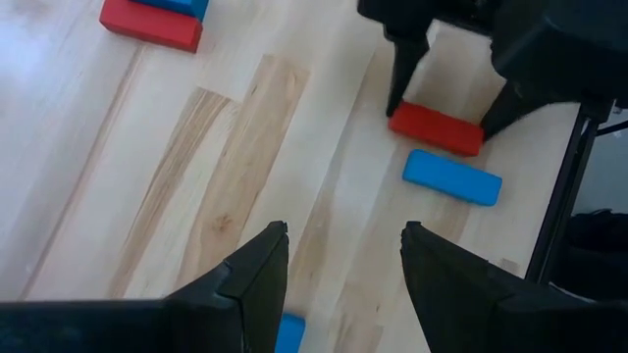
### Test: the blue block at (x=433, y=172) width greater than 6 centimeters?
no

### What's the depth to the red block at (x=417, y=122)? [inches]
It's about 10.1 inches away.

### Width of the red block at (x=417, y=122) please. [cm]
It measures about 2.6 centimeters.

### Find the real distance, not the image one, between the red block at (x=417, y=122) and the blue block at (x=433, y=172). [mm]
Around 42 millimeters, point to point.

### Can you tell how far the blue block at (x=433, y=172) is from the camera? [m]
Estimated at 0.253 meters.

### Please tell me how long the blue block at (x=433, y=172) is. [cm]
Roughly 7.7 centimeters.

